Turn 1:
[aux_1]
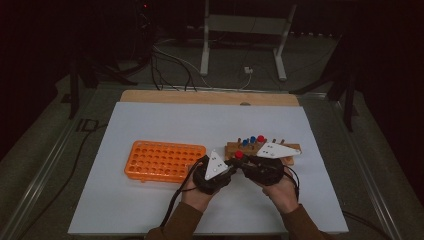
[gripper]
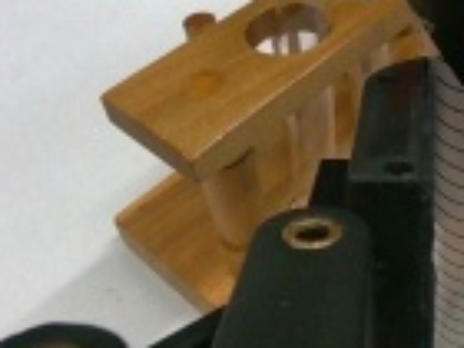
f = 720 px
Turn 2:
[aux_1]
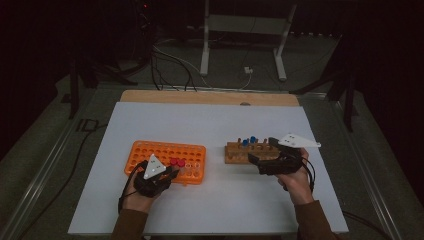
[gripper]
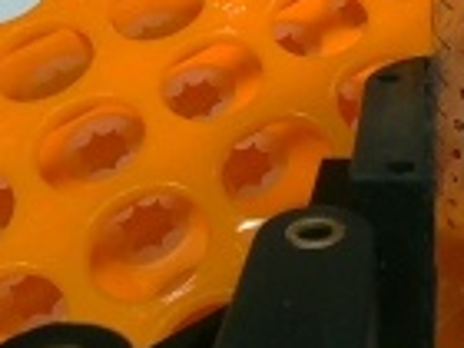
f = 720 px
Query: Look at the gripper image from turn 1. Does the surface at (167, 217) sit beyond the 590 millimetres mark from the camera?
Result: nope
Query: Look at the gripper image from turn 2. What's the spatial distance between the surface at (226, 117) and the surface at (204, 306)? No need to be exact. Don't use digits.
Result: thirty-two millimetres
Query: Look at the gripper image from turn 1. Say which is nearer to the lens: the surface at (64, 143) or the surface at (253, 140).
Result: the surface at (253, 140)
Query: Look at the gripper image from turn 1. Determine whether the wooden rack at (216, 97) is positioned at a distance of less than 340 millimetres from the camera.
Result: yep
